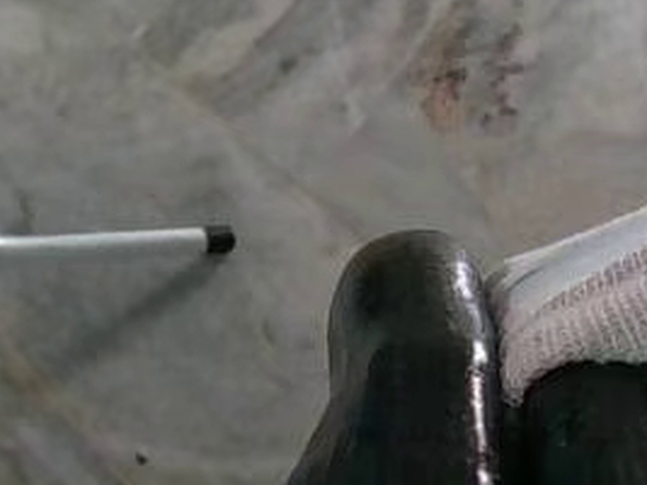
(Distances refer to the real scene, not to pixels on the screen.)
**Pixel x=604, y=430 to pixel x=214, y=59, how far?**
108.1 centimetres.

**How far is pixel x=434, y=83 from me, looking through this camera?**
105.7 centimetres.

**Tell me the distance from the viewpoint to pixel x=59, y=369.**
89.3 centimetres.

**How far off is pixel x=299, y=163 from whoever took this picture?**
100.6 centimetres.

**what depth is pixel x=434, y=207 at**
95.5 centimetres.

